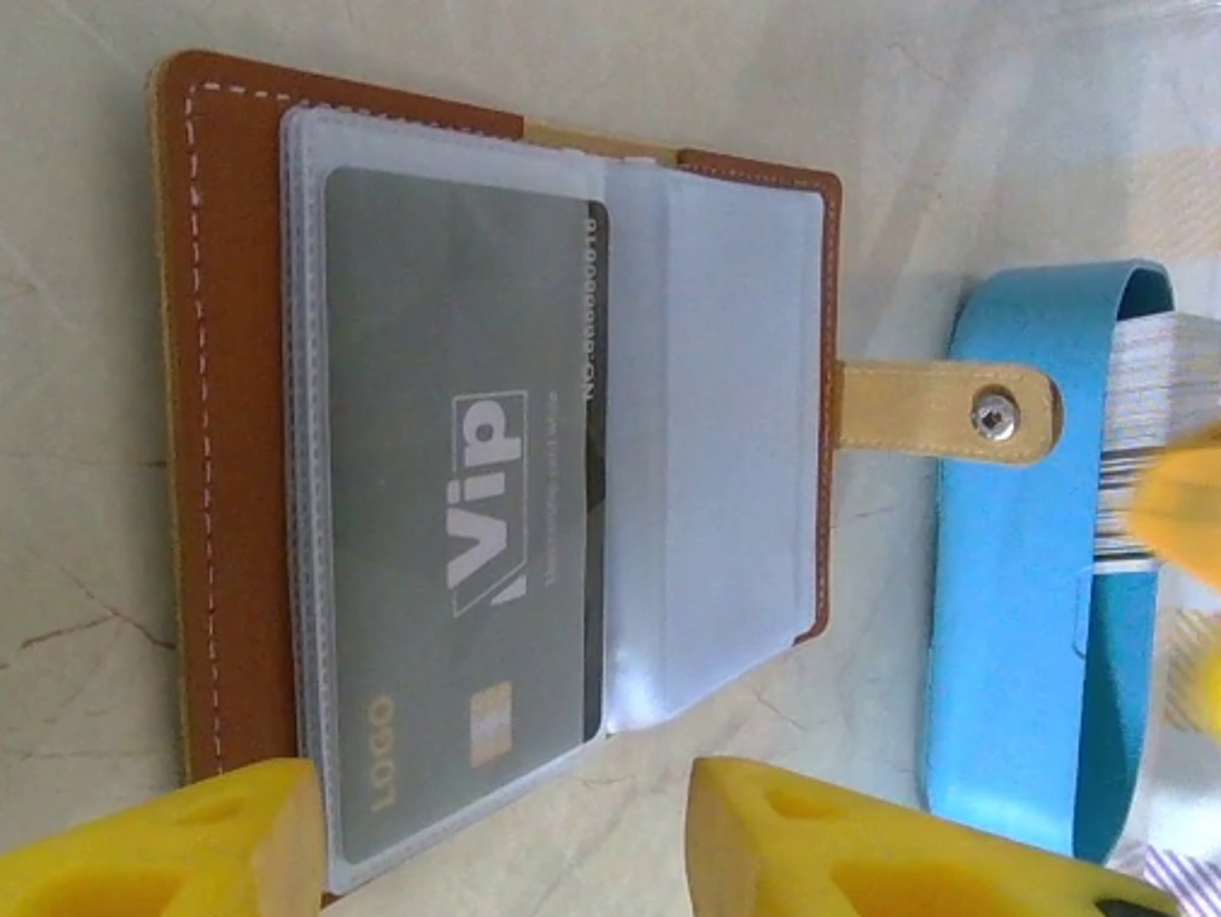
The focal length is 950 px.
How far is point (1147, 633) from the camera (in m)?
0.325
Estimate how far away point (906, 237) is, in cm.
25.4
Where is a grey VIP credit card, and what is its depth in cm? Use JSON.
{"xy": [464, 285], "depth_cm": 12.4}
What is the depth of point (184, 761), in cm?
11.2
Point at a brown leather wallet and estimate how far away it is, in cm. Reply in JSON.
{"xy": [215, 104], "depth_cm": 9.9}
